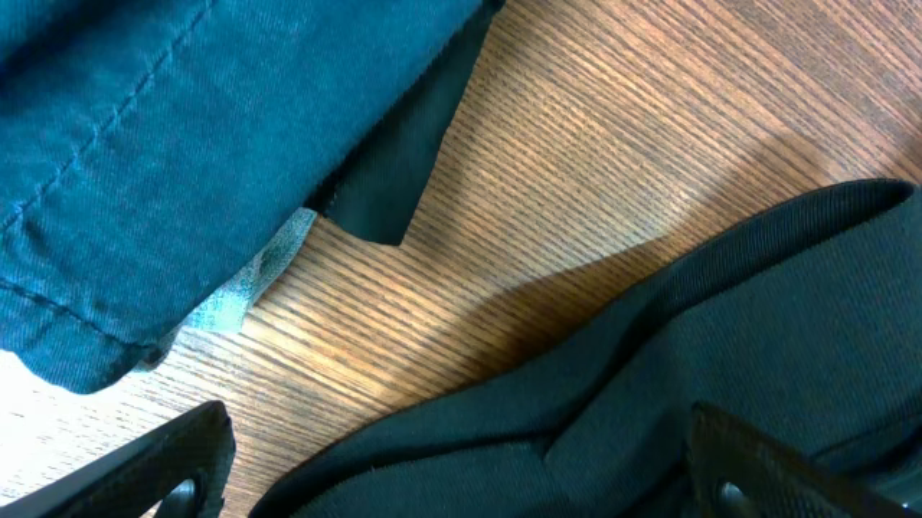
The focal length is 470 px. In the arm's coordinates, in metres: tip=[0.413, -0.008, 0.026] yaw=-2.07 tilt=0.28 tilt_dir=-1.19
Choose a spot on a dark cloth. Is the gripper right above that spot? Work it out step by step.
Dark cloth: pixel (767, 330)
Going straight down, the gripper lands at: (434, 349)
Offset right in the image ≈ 0.093 m
Offset up in the image ≈ 0.005 m
Image right, in the arm's axes = (cos(yaw), sin(yaw)) = (cos(-2.07), sin(-2.07)) = (-0.479, -0.878)
Image up, in the arm's axes = (-sin(yaw), cos(yaw)) = (0.878, -0.479)
Move = offset right × image right + offset up × image up = 0.093 × (-0.479, -0.878) + 0.005 × (0.878, -0.479) = (-0.040, -0.084) m
Goal = tip + move = (0.413, -0.008) + (-0.040, -0.084) = (0.373, -0.092) m
Length of the move = √((-0.040)² + (-0.084)²) = 0.093 m
Lined up (within 0.02 m)? 0.093 ≥ 0.02, so no
